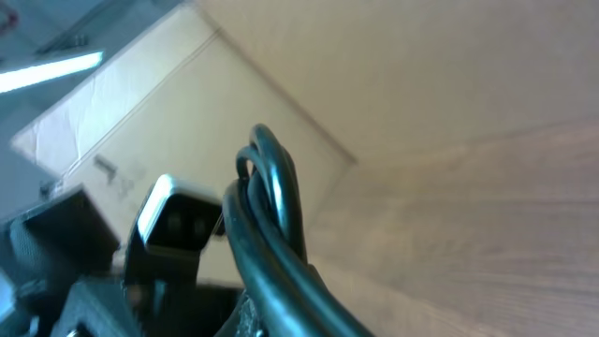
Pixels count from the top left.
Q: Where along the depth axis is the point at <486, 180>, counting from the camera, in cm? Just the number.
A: 57.4
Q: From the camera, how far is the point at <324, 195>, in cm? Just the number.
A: 113.0
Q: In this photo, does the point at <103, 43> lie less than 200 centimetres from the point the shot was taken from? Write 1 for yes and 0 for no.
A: 0
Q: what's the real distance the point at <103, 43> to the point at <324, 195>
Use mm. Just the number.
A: 4284
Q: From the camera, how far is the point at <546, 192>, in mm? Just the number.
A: 464
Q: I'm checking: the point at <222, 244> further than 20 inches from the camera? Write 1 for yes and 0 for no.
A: 1
